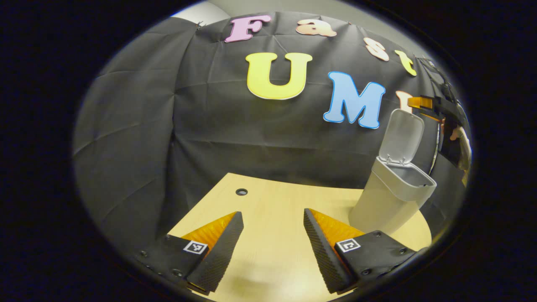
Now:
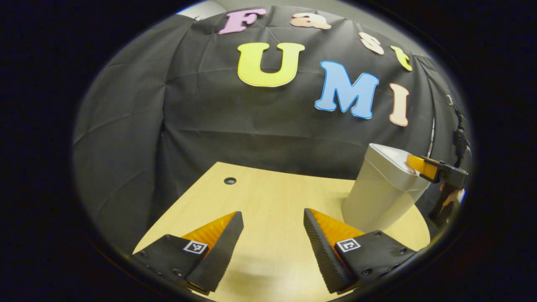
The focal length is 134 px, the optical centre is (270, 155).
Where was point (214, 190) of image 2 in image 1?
[225, 201]
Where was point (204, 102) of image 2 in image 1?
[214, 113]
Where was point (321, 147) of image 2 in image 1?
[329, 158]
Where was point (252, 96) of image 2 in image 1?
[262, 108]
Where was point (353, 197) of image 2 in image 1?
[360, 206]
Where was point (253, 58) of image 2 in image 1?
[262, 70]
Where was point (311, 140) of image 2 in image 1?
[319, 151]
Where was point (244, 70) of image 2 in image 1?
[253, 82]
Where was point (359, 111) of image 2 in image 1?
[366, 122]
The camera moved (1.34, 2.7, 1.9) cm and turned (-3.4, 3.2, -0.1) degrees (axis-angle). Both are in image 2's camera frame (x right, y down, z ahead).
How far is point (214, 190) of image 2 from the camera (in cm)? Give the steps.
In image 1: (225, 201)
Lens distortion: too large to triangulate
Depth ≈ 49.9 cm
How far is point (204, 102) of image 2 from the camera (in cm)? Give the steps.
In image 1: (214, 113)
Lens distortion: too large to triangulate
Depth ≈ 63.8 cm
